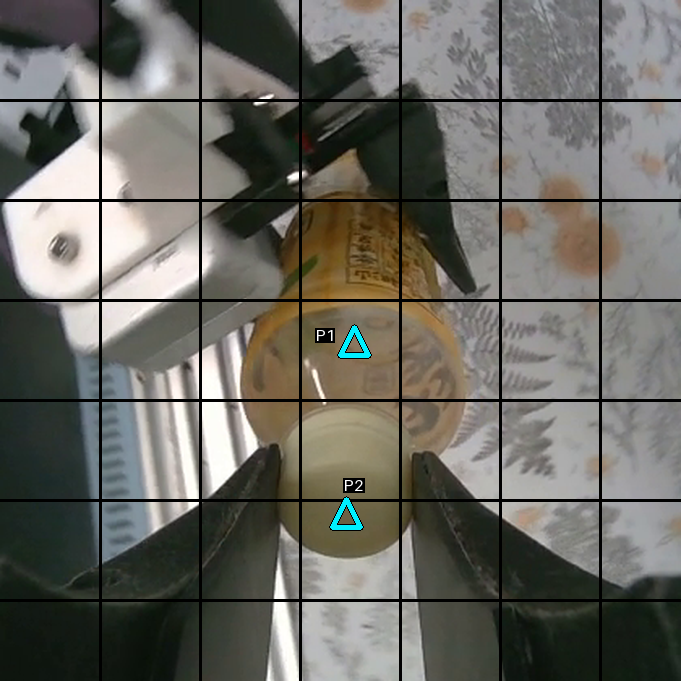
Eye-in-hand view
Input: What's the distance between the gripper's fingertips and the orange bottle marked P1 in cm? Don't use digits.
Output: three centimetres
